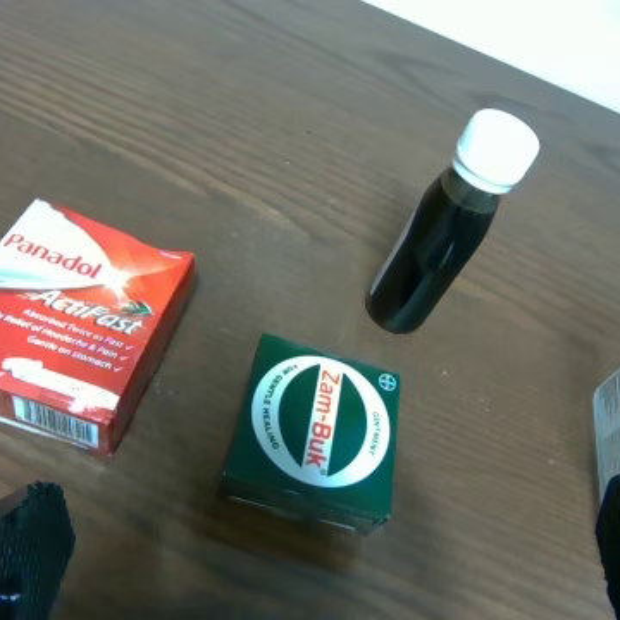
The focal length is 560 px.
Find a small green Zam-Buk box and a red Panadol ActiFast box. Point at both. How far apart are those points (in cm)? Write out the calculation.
Small green Zam-Buk box: at (314, 440), depth ≈ 21.1 cm
Red Panadol ActiFast box: at (35, 353), depth ≈ 19.4 cm
Offset in the image plane ≈ 10.3 cm
Depth offset = 21.1 − 19.4 = 1.7 cm
Distance = √(offset in the image plane² + depth offset²) = √(10.3² + 1.7²) = 10.4 cm
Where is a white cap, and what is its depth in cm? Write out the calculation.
Pixel: (498, 143)
Opposite edges: (477, 188), (514, 116)
Span in pixels = √((514 − 477)² + (188 − 116)²) = 81 px
Actual span ≈ 3.3 cm
Depth = focal length × actual span / span in pixels = 560 × 3.3 / 81 = 22.8 cm
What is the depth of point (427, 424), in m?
0.260
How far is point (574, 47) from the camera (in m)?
0.519
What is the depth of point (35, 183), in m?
0.279
